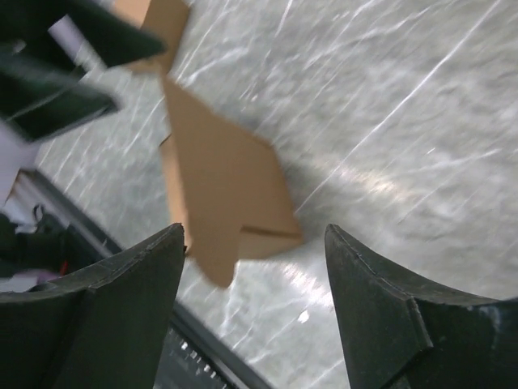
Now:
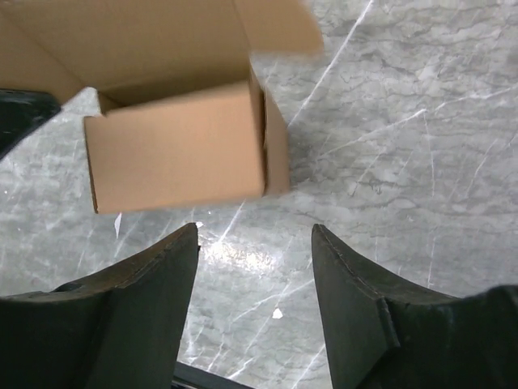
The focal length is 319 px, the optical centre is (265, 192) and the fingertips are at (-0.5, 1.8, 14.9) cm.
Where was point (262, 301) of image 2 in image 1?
[293, 301]
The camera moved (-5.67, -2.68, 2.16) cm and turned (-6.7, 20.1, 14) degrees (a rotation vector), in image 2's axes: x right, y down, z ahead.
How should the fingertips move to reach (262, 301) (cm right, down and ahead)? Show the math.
In image 1: (293, 301)
Lens distortion: small
Without the rotation = (293, 301) rotated by (6.7, -20.1, -14) degrees = (202, 266)
Shift in x = 202 - 262 = -60 px
Pixels from centre = 202 - 265 = -63 px
Depth = (focal length * move right - pixels from centre * move ahead) / shift = (319 * (-5.67) - (-63) * 2.16) / (-60) = (-1808.73 - (-136.08)) / (-60) = -1672.65 / (-60) = 27.9 cm
Right of the camera = (x - centre x) * depth / focal length = (262 - 265) * 27.9 / 319 = -0.3 cm
Down from the camera = (y - centre y) * depth / focal length = (301 - 192) * 27.9 / 319 = 9.5 cm
Offset = (right, down, depth) - fingertips = (-0.3, 9.5, 27.9) - (-0.5, 1.8, 14.9) = (0.2, 7.7, 13.0) cm
Between the fingers? no
